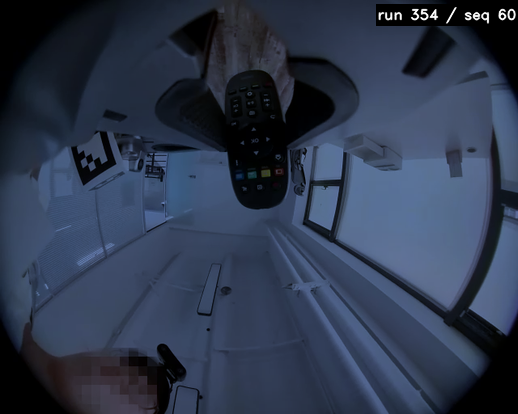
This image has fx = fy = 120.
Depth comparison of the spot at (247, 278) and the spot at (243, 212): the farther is the spot at (243, 212).
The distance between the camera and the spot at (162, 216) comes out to 2.98 m.
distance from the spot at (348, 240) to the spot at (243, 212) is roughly 2.53 m
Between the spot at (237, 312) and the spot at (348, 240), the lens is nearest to the spot at (348, 240).
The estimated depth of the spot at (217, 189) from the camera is 3.10 m.
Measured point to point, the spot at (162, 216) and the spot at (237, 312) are 3.10 m apart.
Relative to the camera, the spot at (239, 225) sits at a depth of 3.37 m.
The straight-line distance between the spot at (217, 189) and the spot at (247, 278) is 2.37 m.
